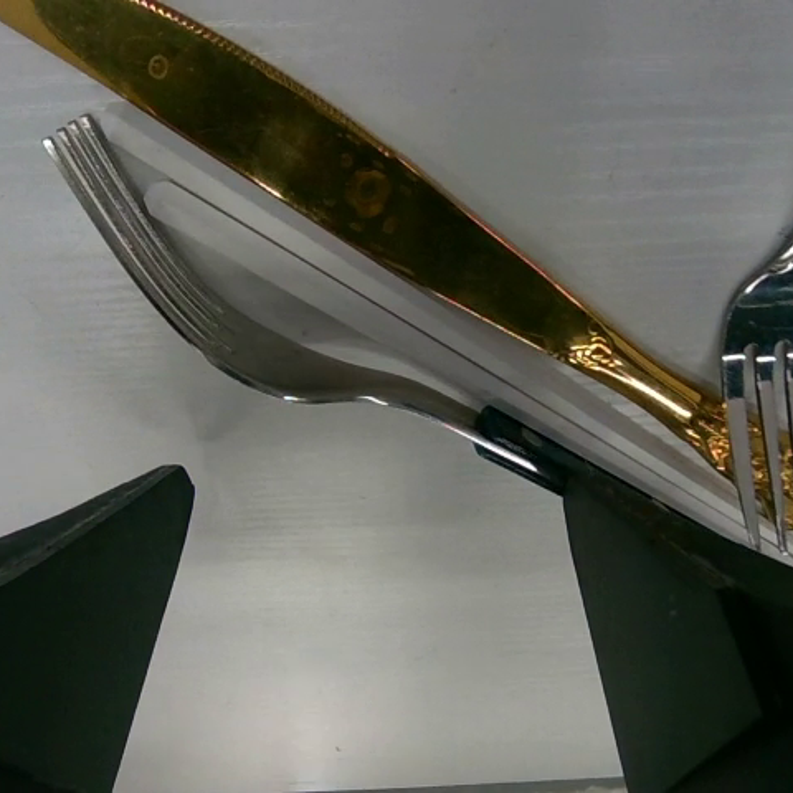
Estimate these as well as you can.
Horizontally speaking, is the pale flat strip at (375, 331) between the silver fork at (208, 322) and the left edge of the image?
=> no
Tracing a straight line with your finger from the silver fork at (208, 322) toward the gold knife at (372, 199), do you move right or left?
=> right
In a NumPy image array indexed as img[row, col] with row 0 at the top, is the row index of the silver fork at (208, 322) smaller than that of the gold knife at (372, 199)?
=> no
